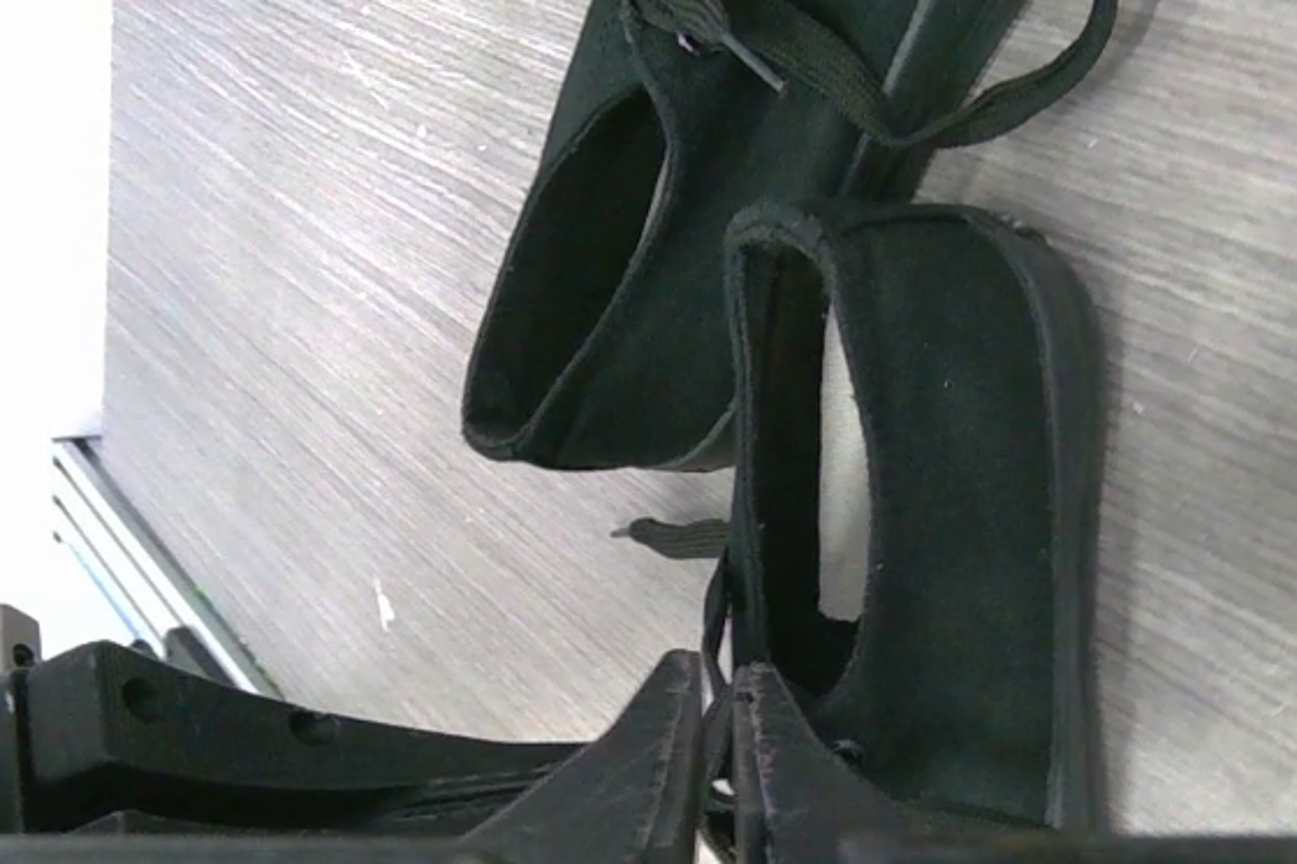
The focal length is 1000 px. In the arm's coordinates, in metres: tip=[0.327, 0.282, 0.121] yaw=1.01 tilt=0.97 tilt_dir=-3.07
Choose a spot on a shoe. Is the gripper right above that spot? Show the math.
Shoe: at (936, 677)
Spot straight below the gripper: (896, 619)
Offset right in the image ≈ 0.004 m
Offset up in the image ≈ -0.013 m
Image right, in the arm's axes = (cos(yaw), sin(yaw)) = (cos(1.01), sin(1.01)) = (0.532, 0.847)
Image up, in the arm's axes = (-sin(yaw), cos(yaw)) = (-0.847, 0.532)
Move = offset right × image right + offset up × image up = 0.004 × (0.532, 0.847) + (-0.013) × (-0.847, 0.532) = (0.013, -0.004) m
New position = tip + move = (0.327, 0.282) + (0.013, -0.004) = (0.340, 0.278) m
Distance to move = √(0.013² + (-0.004)²) = 0.014 m
Lined up (within 0.02 m)? 0.014 < 0.02, so yes
